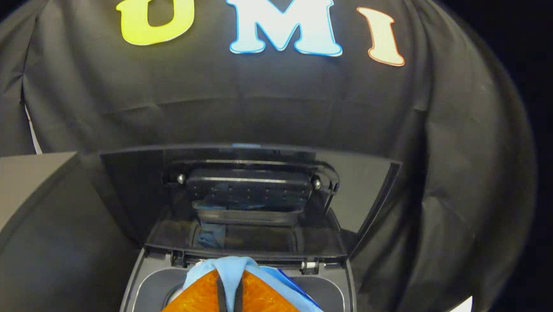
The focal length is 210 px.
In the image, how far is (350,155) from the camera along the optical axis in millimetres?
216

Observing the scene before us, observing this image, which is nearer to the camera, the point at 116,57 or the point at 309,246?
the point at 309,246

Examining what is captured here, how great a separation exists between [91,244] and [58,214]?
9.0cm

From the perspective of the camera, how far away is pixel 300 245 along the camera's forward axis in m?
0.287

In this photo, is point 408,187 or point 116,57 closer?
point 116,57

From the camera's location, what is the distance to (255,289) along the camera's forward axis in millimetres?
92

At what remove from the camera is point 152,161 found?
7.90 inches

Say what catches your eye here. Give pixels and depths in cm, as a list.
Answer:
- washing machine (344,298): 25.5 cm

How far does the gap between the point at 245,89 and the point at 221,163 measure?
1.709ft

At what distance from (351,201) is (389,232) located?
0.876 metres

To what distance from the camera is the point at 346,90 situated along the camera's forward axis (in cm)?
66.4

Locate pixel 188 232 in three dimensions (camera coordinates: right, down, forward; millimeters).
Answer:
(-127, 126, 266)

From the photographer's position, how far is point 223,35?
0.568 meters

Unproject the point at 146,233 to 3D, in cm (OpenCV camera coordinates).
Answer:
(-20.8, 13.9, 26.7)

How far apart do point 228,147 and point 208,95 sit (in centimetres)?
53.7

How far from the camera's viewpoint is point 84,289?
0.136m

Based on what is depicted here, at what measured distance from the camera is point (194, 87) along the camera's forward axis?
25.12 inches

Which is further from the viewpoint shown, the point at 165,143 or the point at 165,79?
the point at 165,143
